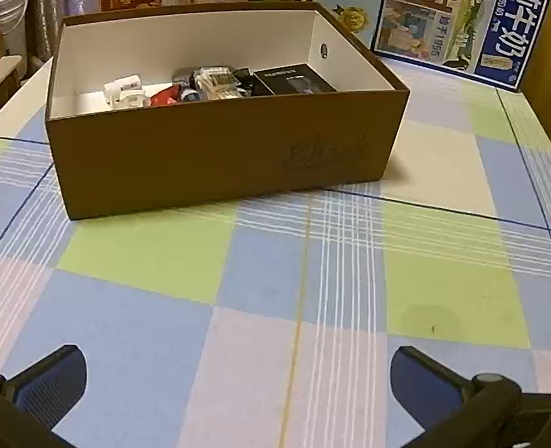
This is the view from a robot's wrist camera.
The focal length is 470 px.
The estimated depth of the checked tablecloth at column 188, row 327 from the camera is 36.3 centimetres.
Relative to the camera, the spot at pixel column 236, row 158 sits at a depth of 43.7 centimetres.
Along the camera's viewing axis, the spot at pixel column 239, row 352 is 35.3 centimetres out.
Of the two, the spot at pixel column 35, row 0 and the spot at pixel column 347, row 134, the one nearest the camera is the spot at pixel column 347, row 134.
